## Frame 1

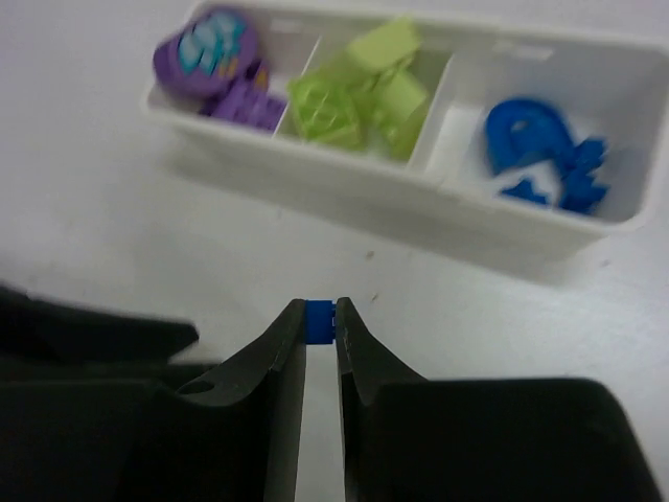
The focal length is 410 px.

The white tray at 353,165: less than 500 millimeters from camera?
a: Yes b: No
a
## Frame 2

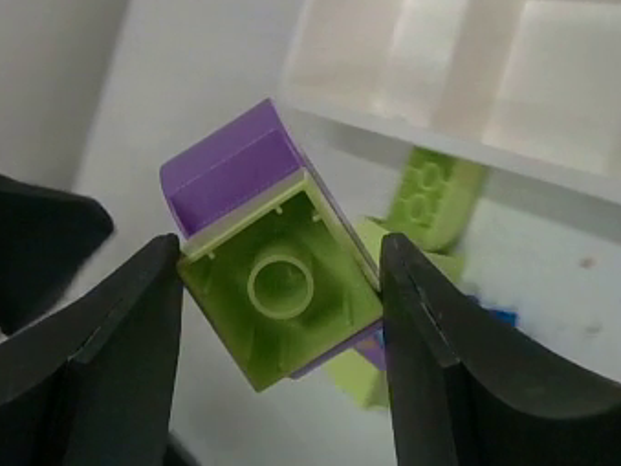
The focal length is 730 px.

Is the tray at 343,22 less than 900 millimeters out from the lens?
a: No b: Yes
b
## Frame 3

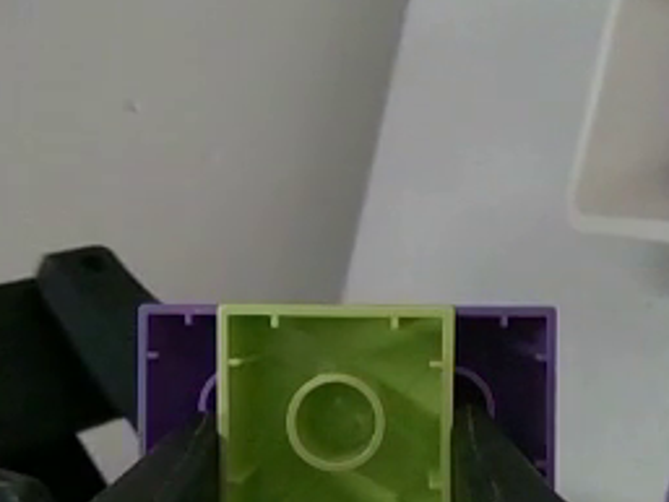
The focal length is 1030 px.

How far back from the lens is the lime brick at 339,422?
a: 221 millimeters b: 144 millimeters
b
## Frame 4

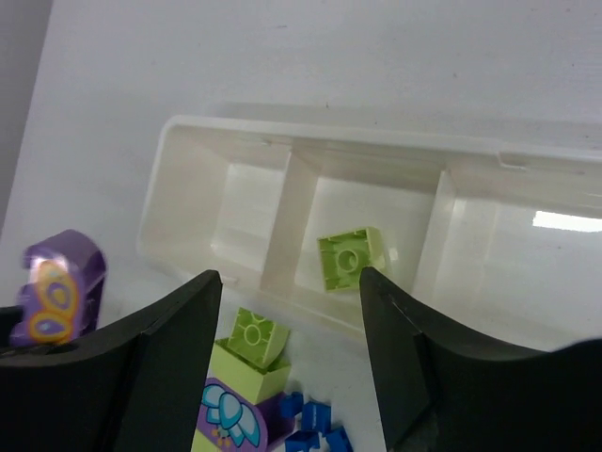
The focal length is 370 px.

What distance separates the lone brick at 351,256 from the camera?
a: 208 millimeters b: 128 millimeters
a
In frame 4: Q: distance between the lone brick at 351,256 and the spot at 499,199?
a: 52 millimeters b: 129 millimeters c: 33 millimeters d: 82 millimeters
d
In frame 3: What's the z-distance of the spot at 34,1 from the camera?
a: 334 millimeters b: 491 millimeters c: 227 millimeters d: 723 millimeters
d
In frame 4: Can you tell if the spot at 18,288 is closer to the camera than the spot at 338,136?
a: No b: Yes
a
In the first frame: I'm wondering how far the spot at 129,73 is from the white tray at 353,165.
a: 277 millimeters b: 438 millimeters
a
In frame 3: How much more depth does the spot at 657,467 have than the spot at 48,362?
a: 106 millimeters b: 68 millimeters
a
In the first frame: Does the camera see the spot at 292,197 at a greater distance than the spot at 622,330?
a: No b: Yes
b
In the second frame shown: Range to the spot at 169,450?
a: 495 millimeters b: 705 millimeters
a
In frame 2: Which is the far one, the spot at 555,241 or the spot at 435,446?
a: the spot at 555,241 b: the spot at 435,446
a
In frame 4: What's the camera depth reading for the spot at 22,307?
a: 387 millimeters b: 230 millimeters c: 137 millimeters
c
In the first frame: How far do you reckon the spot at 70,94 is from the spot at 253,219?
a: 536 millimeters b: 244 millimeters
b
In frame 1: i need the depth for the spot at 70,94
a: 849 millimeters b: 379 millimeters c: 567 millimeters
b
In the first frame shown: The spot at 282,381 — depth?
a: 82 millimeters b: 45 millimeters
a
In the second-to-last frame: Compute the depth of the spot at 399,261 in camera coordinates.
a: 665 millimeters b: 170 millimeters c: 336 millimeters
a
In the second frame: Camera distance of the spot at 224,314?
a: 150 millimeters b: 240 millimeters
a
